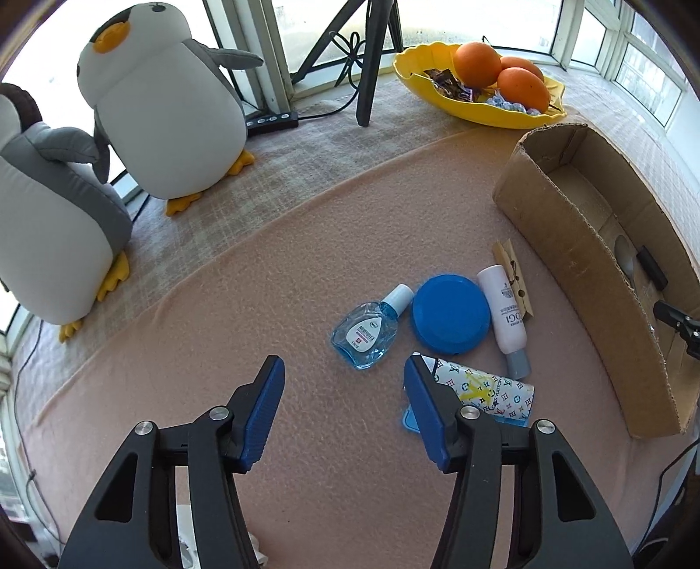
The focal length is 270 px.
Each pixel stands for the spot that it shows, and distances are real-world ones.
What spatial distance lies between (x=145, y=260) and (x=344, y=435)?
0.753 ft

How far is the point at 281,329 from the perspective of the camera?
0.17m

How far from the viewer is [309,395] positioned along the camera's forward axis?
0.15 meters

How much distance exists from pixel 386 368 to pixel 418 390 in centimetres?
5.5

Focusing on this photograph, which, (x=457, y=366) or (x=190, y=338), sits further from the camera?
(x=190, y=338)

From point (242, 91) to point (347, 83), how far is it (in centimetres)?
13.9

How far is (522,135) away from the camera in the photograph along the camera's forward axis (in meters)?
0.23

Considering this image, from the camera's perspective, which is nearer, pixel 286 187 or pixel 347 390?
pixel 347 390

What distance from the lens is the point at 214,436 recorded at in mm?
63

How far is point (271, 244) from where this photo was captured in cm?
19.1

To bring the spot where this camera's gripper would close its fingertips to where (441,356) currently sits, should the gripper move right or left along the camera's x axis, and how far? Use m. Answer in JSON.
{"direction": "right", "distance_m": 0.058}

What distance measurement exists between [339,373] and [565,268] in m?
0.17

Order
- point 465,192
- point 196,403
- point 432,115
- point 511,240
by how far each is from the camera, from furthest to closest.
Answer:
point 432,115
point 465,192
point 511,240
point 196,403

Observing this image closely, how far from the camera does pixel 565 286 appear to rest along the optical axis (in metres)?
0.15

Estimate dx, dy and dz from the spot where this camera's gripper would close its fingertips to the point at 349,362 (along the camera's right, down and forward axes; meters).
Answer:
(0.003, 0.004, 0.013)

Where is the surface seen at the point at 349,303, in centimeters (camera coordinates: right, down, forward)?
(0.3, 0.8, 16.8)

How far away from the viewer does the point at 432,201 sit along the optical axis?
19.3cm

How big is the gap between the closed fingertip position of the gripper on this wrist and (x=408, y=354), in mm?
44

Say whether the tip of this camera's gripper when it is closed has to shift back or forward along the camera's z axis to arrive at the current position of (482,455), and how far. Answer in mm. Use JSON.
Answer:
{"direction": "back", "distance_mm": 75}

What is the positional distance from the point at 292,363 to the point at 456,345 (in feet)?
0.32

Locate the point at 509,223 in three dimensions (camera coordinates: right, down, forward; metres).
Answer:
(0.130, -0.053, 0.180)

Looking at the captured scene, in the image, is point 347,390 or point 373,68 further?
point 373,68

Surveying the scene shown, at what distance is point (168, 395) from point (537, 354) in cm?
25.7

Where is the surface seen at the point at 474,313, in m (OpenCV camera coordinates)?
(0.075, 0.013, 0.144)

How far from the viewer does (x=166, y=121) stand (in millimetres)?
144

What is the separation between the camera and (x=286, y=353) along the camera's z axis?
6.26 inches

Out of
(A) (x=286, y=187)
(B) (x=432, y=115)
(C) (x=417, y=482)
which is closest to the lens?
(C) (x=417, y=482)
